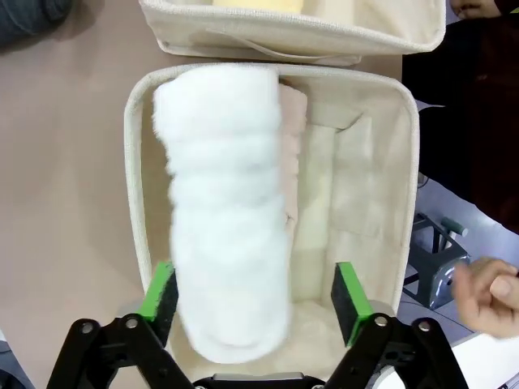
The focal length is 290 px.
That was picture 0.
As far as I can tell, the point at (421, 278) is 1.117 metres from the camera.
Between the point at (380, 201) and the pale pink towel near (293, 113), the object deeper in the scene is the point at (380, 201).
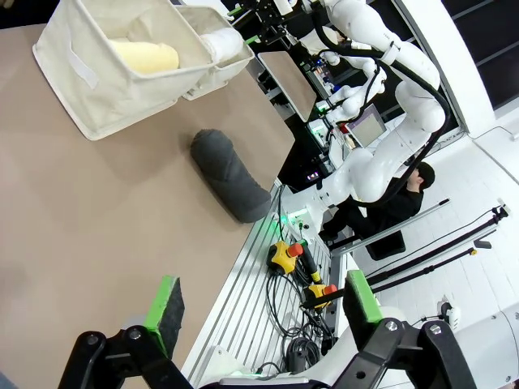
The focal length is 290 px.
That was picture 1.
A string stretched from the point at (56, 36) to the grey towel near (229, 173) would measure 0.395 metres.
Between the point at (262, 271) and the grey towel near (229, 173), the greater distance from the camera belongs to the point at (262, 271).
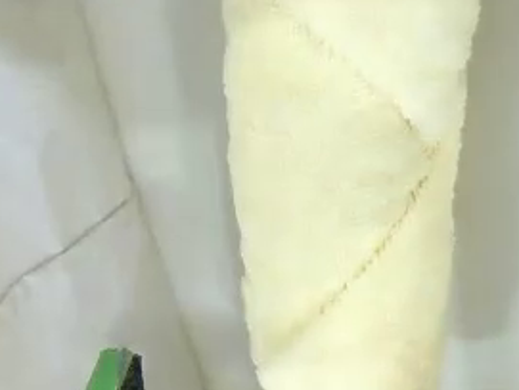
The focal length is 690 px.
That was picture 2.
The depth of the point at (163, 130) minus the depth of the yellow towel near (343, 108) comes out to 0.101 metres.
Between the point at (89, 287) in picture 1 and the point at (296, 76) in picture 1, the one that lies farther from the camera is the point at (296, 76) in picture 1.
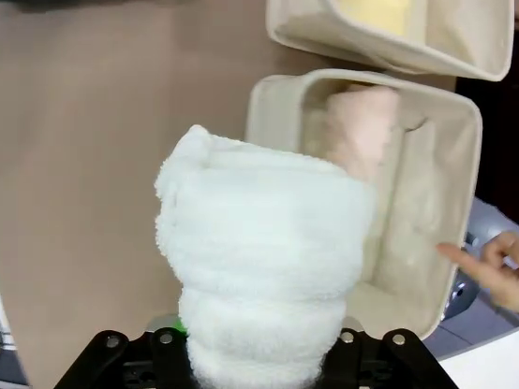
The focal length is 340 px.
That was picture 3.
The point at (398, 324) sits 0.367 metres from the camera.
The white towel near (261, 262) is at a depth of 0.086 metres.
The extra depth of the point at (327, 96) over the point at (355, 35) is 0.104 metres.
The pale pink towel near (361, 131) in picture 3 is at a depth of 0.304 metres.
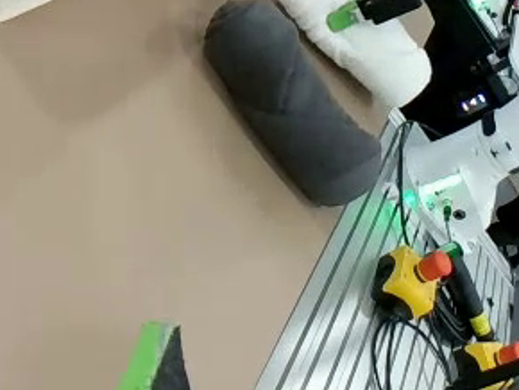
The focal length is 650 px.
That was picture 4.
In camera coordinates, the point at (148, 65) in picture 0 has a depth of 0.262 metres.
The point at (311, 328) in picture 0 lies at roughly 0.314 metres from the camera.
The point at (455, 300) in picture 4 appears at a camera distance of 0.995 metres.
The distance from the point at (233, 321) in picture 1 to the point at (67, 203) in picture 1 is 0.482 metres.
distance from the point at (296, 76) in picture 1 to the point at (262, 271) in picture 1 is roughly 1.958 metres
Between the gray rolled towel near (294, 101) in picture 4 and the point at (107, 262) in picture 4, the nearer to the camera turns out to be the point at (107, 262) in picture 4.
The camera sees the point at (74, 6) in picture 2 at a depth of 0.256 metres.
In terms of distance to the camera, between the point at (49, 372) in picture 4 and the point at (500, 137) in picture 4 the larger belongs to the point at (500, 137) in picture 4.
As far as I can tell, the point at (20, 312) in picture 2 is 0.229 metres from the camera.
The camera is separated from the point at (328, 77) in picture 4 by 0.736 metres.
